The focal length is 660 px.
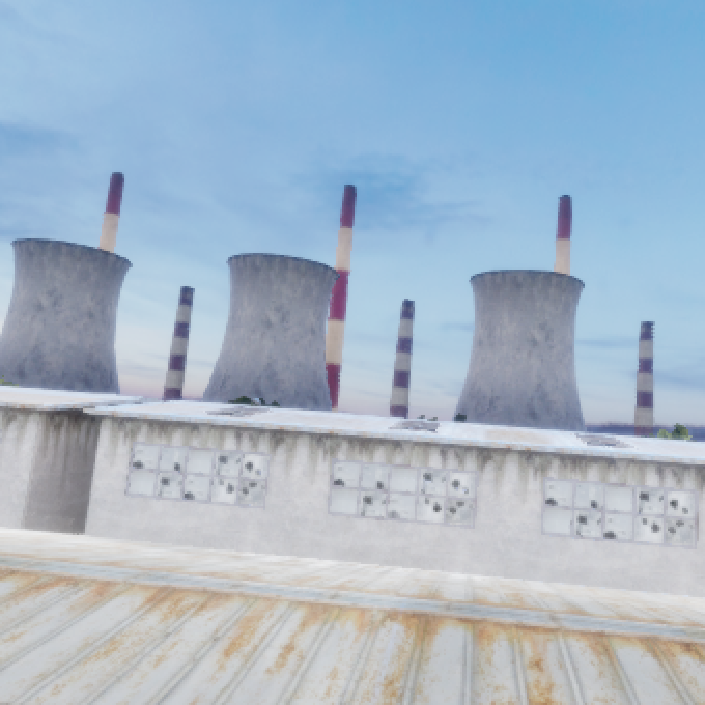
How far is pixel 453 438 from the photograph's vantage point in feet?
81.2

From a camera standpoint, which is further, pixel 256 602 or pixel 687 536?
pixel 687 536

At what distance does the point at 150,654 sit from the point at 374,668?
2362 millimetres

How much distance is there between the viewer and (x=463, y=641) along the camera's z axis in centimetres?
782

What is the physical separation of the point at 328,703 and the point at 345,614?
7.13 ft

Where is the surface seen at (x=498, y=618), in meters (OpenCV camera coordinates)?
(1.94, 3.51, 8.55)

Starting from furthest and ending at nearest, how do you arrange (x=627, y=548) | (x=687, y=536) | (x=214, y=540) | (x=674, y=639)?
1. (x=687, y=536)
2. (x=214, y=540)
3. (x=627, y=548)
4. (x=674, y=639)

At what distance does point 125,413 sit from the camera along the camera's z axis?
88.7 feet

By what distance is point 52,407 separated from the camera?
2788cm

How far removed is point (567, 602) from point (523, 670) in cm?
395

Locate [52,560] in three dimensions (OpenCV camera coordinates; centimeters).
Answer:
(-437, 313, 1044)

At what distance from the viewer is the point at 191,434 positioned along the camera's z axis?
88.0 ft

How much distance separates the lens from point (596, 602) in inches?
435

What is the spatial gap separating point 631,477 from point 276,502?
13333mm

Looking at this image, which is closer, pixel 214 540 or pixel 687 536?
pixel 214 540

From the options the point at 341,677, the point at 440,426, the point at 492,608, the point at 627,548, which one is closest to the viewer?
the point at 341,677

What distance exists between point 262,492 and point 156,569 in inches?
1284

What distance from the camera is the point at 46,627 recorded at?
791cm

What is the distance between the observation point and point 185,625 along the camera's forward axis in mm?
8071

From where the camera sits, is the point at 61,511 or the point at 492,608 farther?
the point at 61,511

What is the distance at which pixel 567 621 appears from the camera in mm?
8616

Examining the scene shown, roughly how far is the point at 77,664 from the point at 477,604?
5.08m

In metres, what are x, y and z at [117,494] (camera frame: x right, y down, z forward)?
(-8.97, 5.61, 27.04)
